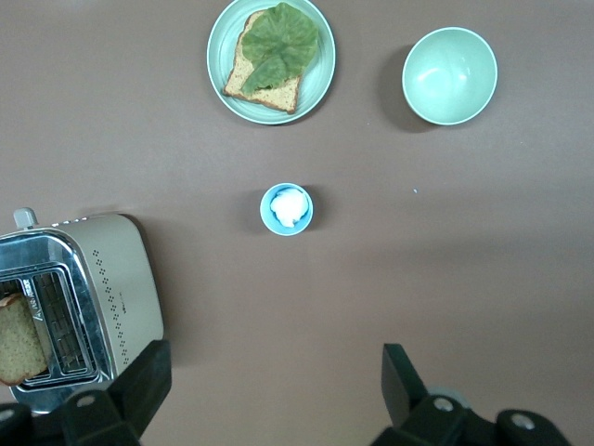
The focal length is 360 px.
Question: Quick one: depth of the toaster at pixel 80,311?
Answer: About 46 cm

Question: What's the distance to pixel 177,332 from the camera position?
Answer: About 65 cm

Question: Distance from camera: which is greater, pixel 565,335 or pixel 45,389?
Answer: Pixel 565,335

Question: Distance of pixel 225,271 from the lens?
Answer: About 63 cm

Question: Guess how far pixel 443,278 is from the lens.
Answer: About 61 cm

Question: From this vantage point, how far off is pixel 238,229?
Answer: About 62 cm

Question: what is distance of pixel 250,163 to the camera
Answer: About 60 cm

